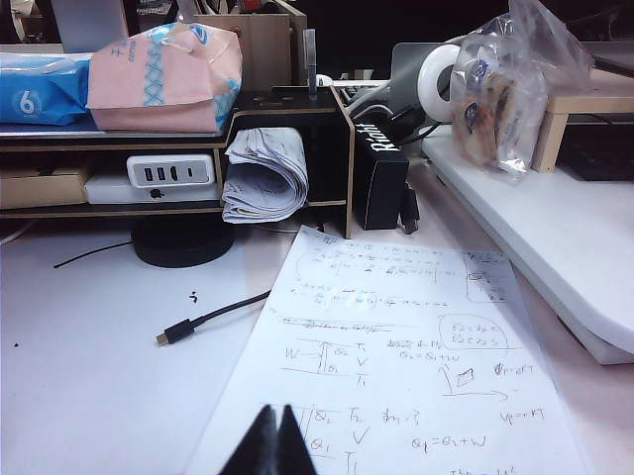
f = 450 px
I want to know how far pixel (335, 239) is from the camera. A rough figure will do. About 47 centimetres.
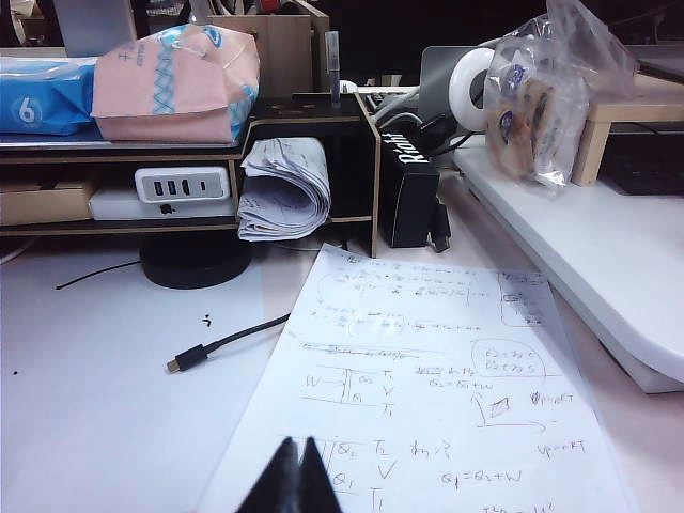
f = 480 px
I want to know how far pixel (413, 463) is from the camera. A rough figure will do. About 27 centimetres.
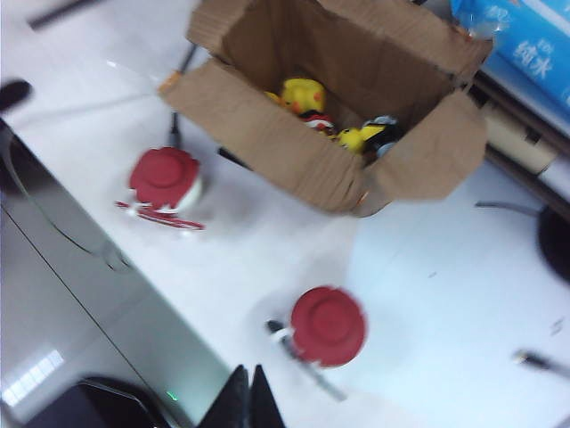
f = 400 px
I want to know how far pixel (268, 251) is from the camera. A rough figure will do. About 42 centimetres.
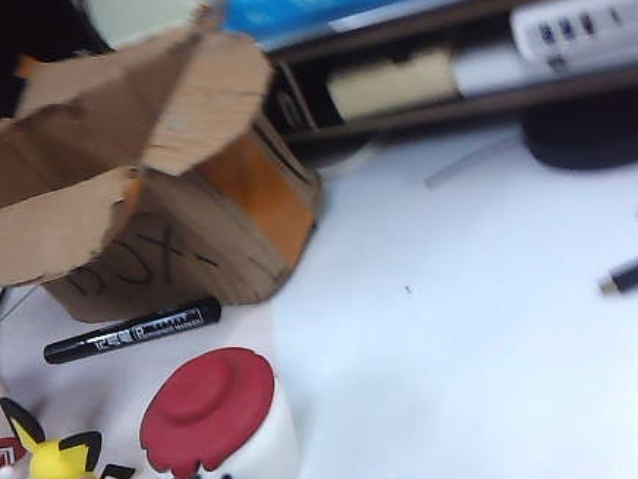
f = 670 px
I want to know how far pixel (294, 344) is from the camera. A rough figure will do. About 40 centimetres.
